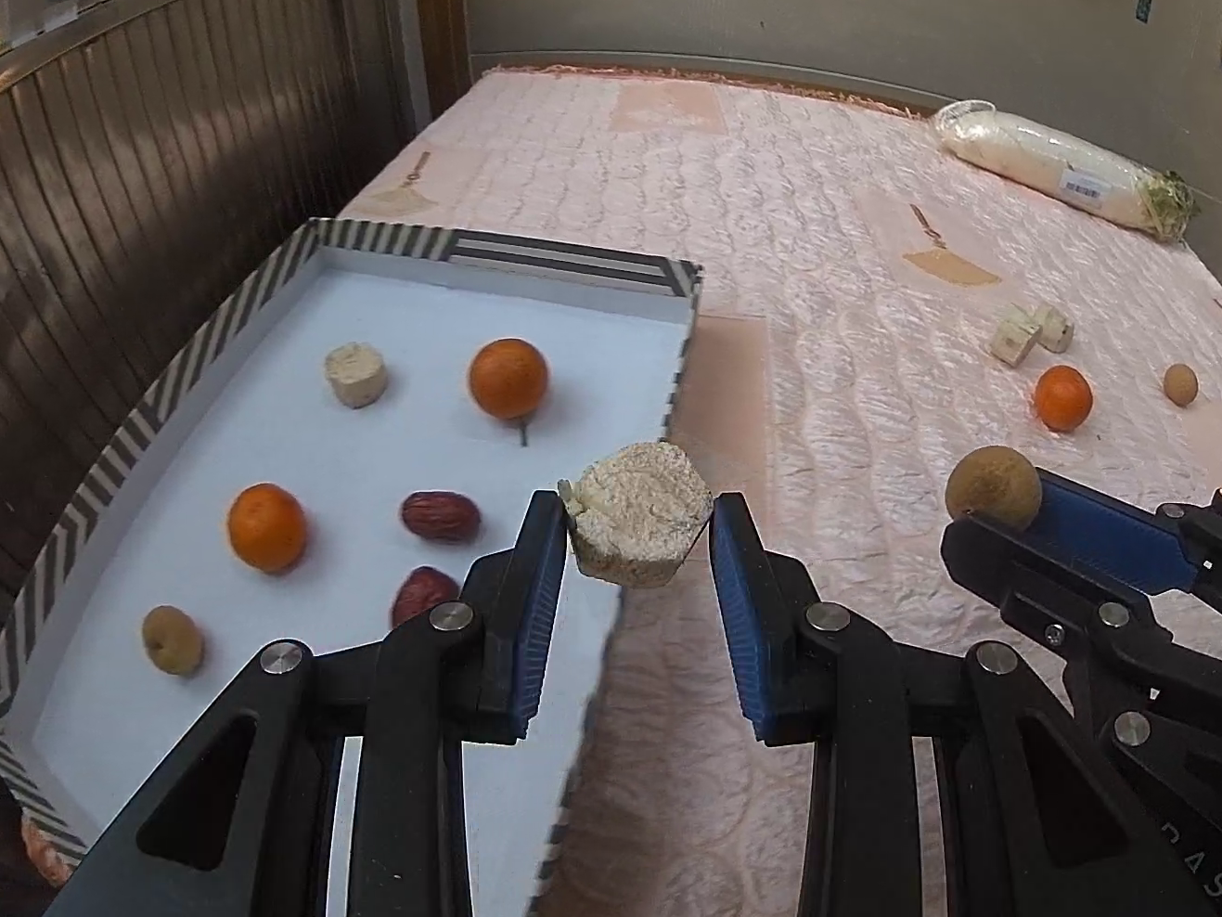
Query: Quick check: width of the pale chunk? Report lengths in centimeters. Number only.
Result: 3.2
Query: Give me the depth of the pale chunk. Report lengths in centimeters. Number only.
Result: 11.3
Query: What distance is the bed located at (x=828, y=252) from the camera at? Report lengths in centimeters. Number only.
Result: 33.8
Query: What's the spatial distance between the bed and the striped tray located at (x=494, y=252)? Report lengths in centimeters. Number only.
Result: 20.2
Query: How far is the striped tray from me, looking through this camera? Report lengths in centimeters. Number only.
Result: 27.3
